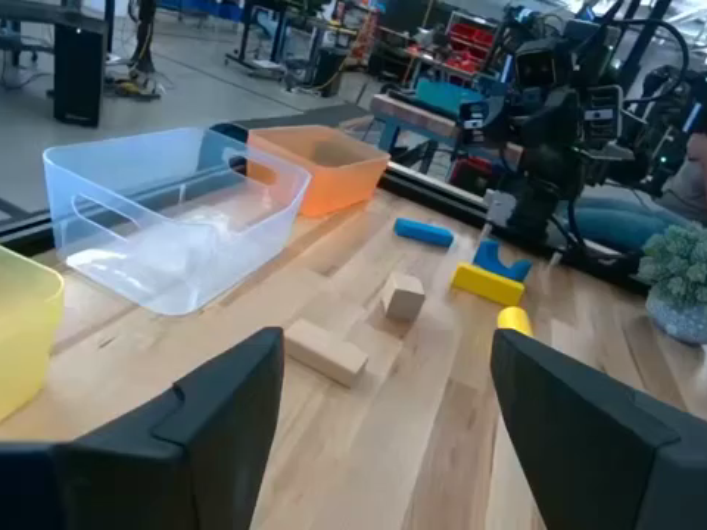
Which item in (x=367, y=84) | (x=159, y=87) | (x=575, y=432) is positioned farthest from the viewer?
(x=367, y=84)

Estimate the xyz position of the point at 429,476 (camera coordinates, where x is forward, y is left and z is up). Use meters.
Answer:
(0.287, -0.046, -0.128)

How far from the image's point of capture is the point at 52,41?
3.339 m

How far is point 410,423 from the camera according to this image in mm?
320

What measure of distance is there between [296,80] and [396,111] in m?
2.995

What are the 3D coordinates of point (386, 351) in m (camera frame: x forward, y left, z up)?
(0.386, -0.027, -0.070)

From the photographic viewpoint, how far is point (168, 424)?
6.2 cm

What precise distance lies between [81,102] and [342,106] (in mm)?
2159

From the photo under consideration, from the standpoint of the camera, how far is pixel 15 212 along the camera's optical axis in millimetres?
1925

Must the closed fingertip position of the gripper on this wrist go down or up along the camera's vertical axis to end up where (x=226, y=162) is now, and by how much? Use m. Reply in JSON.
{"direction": "up", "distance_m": 0.132}

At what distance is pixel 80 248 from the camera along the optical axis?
34.4cm

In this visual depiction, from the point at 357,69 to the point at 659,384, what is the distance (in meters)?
4.178

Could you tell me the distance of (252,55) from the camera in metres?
4.738

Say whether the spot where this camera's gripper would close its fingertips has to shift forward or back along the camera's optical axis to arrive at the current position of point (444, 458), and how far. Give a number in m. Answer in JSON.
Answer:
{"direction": "forward", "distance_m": 0.194}

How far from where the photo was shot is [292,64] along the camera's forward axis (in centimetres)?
444.3

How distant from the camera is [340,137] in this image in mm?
724

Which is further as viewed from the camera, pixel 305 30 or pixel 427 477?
pixel 305 30

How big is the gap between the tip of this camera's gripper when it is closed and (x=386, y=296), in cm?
33.7

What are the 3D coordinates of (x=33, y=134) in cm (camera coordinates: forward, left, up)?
(261.2, 176.6, 71.9)

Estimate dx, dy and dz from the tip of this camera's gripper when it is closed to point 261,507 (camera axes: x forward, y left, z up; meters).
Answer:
(0.128, 0.056, -0.102)

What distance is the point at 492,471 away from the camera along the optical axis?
30.6 cm

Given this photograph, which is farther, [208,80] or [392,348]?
[208,80]

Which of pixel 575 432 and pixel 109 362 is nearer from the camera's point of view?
pixel 575 432

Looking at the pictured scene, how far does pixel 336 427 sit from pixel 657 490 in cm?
25.4

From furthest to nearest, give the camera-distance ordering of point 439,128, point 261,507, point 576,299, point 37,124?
point 37,124
point 439,128
point 576,299
point 261,507

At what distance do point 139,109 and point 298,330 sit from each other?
3.342m

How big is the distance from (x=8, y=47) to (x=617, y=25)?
12.865 ft
